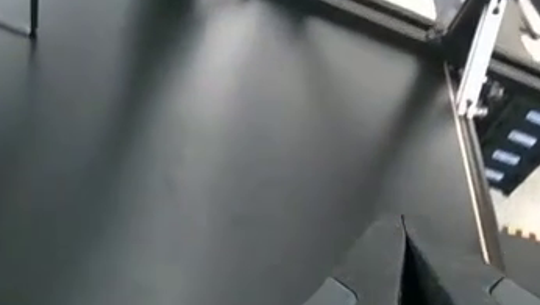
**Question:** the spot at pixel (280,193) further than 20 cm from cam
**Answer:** Yes

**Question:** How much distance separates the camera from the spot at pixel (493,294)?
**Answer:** About 6.5 cm

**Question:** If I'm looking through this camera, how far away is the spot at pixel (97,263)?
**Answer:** About 33.8 cm

